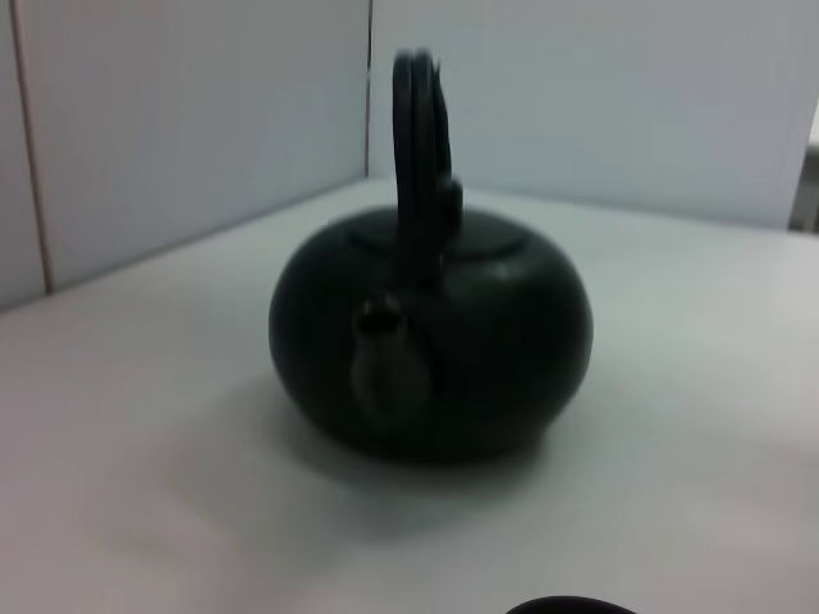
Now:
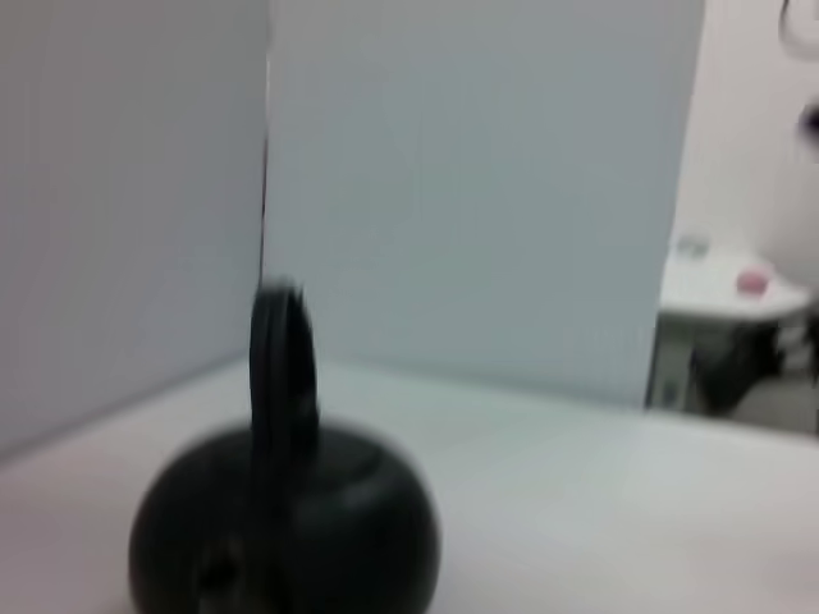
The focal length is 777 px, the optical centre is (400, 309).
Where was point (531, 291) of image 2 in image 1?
[668, 102]
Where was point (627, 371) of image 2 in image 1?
[773, 190]
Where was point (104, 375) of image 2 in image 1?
[224, 188]
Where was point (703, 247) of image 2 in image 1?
out of view
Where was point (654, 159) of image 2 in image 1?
out of view
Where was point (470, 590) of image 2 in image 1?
[610, 388]
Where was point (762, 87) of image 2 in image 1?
out of view
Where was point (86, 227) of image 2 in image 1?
[199, 26]
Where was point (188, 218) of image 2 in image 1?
[299, 24]
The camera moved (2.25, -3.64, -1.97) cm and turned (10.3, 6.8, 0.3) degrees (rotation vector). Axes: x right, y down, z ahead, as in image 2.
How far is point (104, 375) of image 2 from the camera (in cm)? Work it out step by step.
In image 1: (224, 188)
Lens distortion: small
Corrected for the turn = (224, 188) rotated by (-10.3, -6.8, -0.3) degrees = (126, 328)
Parallax in y = 328 - 375 = -47 px
Pixels from centre = 328 - 309 = 19 px
Depth = (focal length · move down - pixels from centre · move ahead) / parallax = (777 · (-3.64) - 19 · (-1.97)) / (-47) = (-2828.28 - (-37.43)) / (-47) = -2790.85 / (-47) = 59.4 cm
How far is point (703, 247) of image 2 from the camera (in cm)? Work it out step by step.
In image 1: out of view, so can't triangulate
Estimated depth ≈ 243.3 cm
